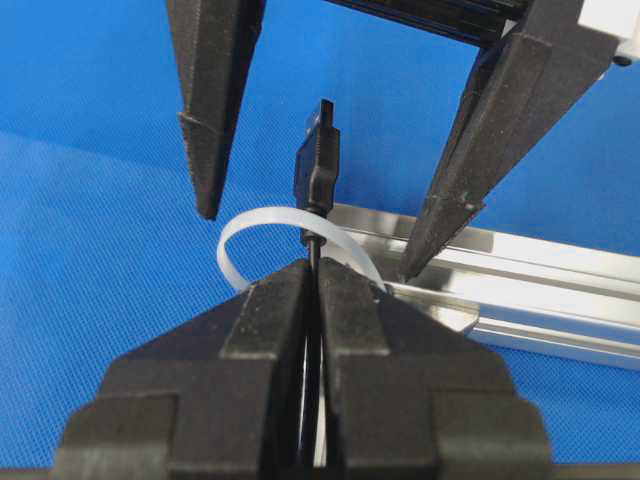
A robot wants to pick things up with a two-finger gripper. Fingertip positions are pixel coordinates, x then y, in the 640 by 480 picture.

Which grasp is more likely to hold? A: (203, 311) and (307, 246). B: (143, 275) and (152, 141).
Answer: A

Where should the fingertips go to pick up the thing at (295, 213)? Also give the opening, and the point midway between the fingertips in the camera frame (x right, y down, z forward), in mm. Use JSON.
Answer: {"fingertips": [[253, 322], [266, 232]], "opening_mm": 28, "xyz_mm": [-15, 7, 172]}

